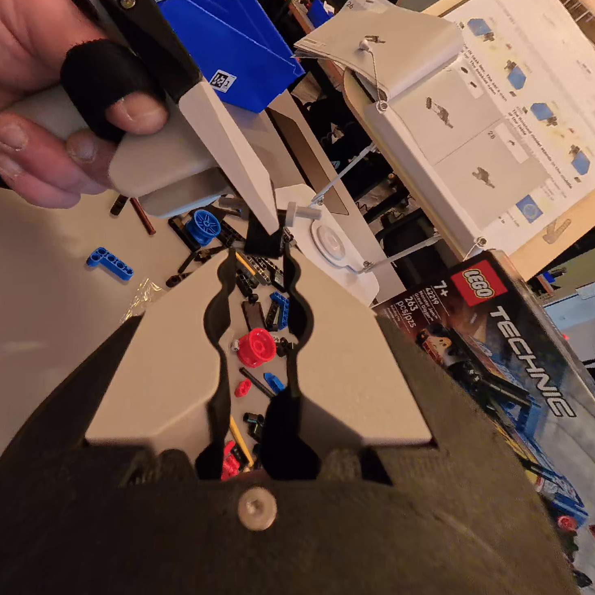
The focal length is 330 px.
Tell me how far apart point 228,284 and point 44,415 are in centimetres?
7.3

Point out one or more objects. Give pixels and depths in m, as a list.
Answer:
- blue L-beam (110, 263): 0.229 m
- blue bin (229, 42): 0.398 m
- blue hub (203, 227): 0.306 m
- instruction booklet (462, 128): 0.406 m

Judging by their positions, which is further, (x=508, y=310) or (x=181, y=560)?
(x=508, y=310)

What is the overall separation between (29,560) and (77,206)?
0.859 ft

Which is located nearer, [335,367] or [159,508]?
[159,508]

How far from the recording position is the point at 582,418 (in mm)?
265

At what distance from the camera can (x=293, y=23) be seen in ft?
6.604

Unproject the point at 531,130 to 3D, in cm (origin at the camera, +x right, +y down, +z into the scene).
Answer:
(28.4, -20.9, 43.1)

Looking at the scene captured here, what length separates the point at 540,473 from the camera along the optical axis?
0.926 ft

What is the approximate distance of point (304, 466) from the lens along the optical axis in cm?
24.8

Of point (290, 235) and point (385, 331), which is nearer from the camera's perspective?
point (385, 331)

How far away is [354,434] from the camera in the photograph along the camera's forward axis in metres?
0.067

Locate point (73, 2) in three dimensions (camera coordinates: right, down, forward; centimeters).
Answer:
(-9.4, -12.4, 12.1)

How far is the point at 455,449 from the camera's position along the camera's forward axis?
0.219 ft

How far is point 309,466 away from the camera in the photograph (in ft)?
0.811

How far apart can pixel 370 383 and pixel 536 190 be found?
18.32 inches

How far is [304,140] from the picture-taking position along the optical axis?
693mm

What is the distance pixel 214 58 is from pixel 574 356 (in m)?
0.511
